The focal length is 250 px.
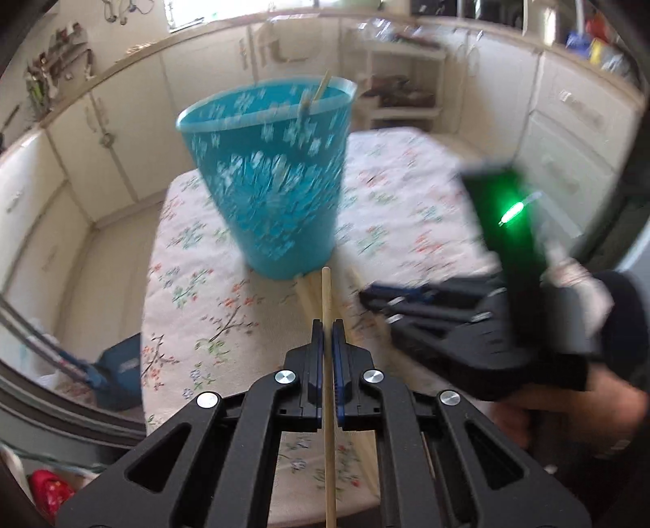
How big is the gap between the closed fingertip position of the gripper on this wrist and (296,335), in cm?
7.8

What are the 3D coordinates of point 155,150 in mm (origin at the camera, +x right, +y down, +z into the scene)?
(-761, -516, 865)

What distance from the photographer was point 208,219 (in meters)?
0.300

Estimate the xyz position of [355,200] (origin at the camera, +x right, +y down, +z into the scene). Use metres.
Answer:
(0.042, -0.082, 0.312)

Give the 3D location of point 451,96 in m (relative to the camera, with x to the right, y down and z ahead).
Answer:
(0.530, -0.688, 0.753)

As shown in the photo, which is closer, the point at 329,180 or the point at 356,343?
the point at 329,180

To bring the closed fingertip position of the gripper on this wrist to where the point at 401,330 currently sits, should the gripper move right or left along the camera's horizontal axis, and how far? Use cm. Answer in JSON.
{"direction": "right", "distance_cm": 4.1}

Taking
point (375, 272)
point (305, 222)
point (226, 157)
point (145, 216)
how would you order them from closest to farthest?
1. point (226, 157)
2. point (305, 222)
3. point (375, 272)
4. point (145, 216)

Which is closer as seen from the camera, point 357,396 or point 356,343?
point 357,396

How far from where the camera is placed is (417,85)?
89.3 cm

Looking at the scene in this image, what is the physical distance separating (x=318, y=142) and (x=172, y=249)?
23.2 cm

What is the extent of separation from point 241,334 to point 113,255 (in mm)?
1147

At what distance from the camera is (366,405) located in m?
0.068

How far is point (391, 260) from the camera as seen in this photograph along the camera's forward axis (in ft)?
0.814

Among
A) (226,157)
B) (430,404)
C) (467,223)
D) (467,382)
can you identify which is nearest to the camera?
(430,404)

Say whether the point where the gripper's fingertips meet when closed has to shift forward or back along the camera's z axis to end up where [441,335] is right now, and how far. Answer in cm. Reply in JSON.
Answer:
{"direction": "back", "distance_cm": 1.9}

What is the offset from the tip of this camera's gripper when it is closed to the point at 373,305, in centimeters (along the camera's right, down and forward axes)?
(4.1, -0.2, 6.5)

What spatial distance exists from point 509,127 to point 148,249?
4.822 feet

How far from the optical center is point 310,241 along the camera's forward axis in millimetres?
207

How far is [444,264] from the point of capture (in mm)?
240

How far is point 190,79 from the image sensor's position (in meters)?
0.692

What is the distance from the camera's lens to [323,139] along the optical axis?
0.136 metres

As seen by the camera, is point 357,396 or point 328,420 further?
point 328,420

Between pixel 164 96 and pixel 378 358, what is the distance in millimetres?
1156

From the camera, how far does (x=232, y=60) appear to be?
0.693 m

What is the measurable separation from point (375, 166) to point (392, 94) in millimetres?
672

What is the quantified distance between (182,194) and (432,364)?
1.295ft
